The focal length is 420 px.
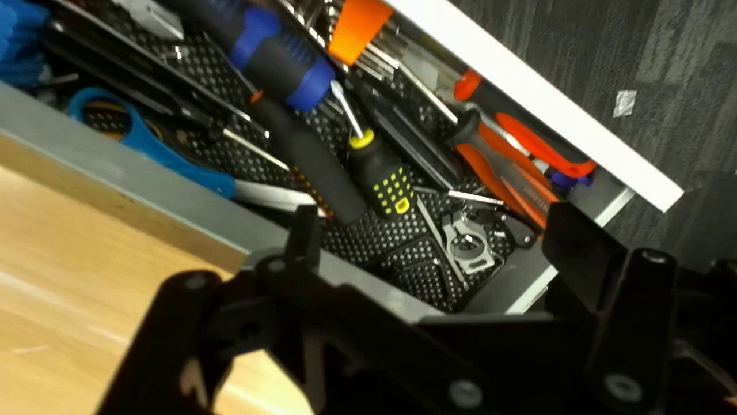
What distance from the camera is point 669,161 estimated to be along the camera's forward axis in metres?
1.103

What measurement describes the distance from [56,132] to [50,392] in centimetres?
13.1

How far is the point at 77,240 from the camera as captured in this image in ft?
0.579

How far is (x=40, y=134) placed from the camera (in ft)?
0.620

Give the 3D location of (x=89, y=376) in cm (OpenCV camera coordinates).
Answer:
(-14.0, 8.4, 21.1)

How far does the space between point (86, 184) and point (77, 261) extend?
0.034 meters

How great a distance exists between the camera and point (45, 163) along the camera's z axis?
6.92 inches

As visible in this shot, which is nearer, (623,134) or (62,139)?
(62,139)

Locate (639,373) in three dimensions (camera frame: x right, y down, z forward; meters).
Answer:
(0.044, 0.027, 0.069)

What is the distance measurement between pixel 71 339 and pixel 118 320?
1.05 inches

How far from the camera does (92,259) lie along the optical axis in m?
0.181

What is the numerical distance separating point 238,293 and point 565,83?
1.087 metres

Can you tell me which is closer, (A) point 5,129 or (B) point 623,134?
(A) point 5,129

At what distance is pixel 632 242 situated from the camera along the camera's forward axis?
3.960 feet

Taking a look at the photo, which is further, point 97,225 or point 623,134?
point 623,134

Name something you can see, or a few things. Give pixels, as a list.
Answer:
- screwdriver (382, 175)

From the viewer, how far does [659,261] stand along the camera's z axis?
10.5 centimetres

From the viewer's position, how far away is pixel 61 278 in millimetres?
184
